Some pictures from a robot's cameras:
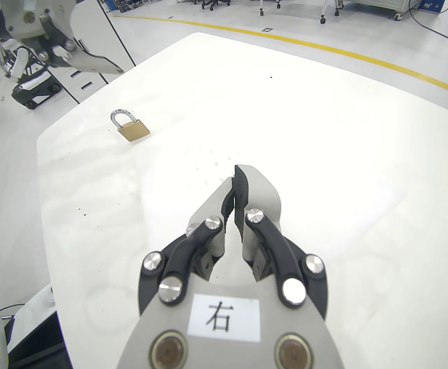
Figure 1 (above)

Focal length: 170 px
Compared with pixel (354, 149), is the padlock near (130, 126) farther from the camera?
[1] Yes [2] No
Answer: [1] Yes
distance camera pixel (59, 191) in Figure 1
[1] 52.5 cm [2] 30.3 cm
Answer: [2] 30.3 cm
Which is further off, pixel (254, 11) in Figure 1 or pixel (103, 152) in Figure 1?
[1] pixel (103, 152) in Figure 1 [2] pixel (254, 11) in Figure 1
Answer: [2] pixel (254, 11) in Figure 1
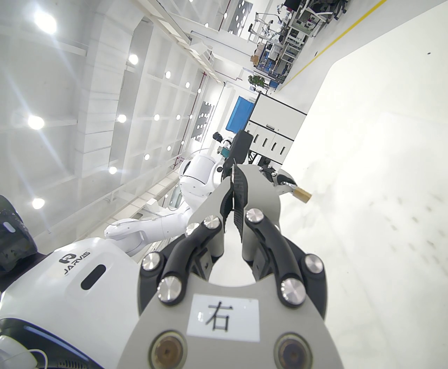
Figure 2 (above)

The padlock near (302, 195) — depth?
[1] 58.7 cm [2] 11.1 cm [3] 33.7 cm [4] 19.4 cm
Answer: [3] 33.7 cm
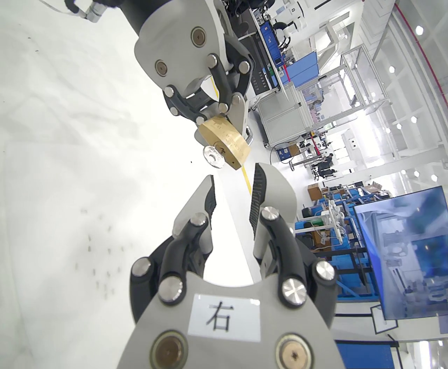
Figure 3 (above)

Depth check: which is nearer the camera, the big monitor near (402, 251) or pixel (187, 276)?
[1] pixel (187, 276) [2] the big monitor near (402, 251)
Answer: [1] pixel (187, 276)
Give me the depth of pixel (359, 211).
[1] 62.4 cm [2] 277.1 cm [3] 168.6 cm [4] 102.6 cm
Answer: [3] 168.6 cm
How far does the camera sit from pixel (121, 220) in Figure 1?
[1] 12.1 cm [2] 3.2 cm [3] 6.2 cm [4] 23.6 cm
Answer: [4] 23.6 cm
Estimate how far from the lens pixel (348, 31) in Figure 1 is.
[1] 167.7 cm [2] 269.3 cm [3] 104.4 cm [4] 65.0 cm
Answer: [1] 167.7 cm
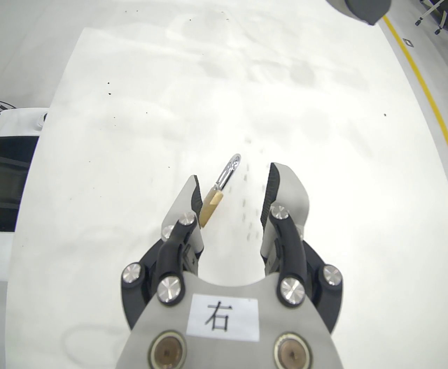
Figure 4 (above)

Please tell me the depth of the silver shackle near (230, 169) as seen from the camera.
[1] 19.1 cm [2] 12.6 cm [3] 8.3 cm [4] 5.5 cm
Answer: [1] 19.1 cm
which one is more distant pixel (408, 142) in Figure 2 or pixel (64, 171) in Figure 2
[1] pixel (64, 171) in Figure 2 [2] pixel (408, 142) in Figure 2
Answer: [1] pixel (64, 171) in Figure 2
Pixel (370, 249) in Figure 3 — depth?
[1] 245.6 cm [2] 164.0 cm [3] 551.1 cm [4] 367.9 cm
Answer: [2] 164.0 cm
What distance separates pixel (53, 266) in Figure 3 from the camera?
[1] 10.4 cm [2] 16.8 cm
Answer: [2] 16.8 cm
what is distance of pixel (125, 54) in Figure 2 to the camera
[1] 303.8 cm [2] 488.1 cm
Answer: [1] 303.8 cm
